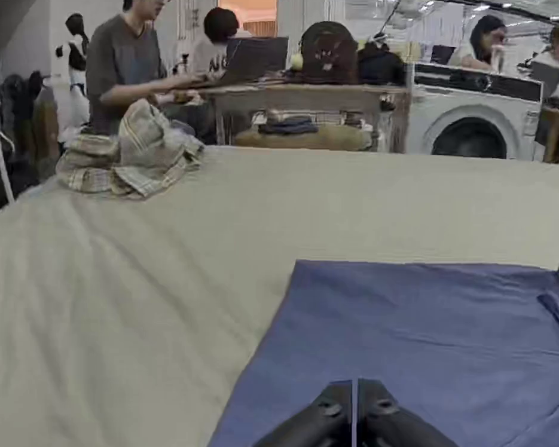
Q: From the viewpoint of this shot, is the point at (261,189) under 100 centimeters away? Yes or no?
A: Yes.
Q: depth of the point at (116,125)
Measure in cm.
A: Around 140.4 centimeters.
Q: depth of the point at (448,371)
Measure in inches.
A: Around 9.8 inches.
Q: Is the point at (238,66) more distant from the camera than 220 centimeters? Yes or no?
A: No.
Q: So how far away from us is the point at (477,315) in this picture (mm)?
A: Around 299 millimeters.
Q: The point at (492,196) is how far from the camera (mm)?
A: Around 605 millimeters.
